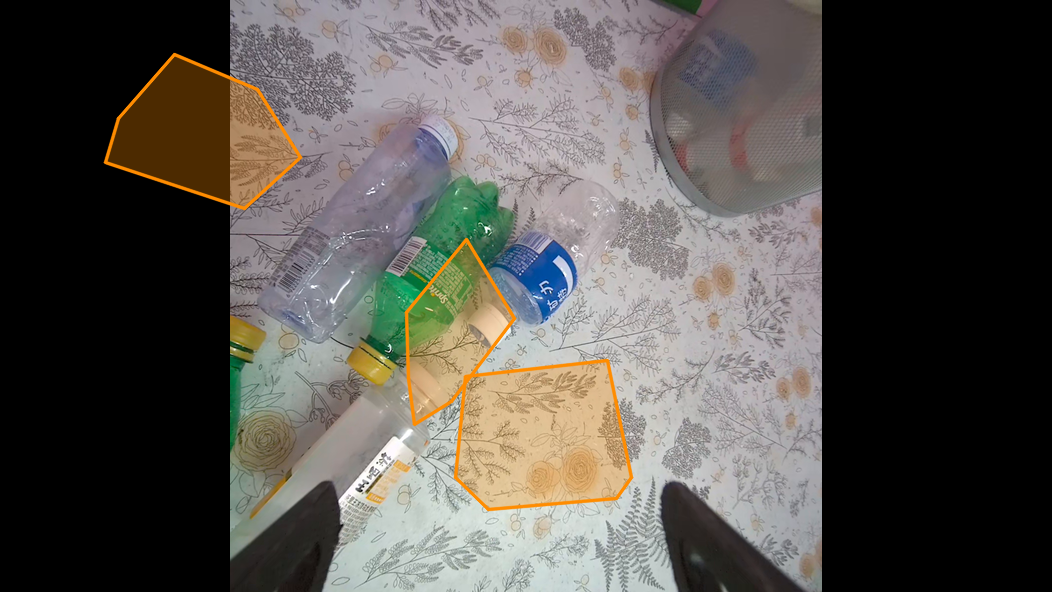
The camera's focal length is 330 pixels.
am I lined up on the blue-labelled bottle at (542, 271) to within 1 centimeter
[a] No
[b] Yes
[a]
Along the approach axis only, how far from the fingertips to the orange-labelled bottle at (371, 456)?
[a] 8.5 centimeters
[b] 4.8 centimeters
[a]
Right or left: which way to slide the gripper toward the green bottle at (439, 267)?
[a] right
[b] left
[b]
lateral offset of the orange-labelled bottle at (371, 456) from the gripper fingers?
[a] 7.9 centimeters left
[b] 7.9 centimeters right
[a]
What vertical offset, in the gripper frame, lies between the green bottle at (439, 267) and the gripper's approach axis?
1.1 centimeters up
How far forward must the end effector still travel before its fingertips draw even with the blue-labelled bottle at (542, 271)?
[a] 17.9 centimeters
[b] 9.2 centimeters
[a]
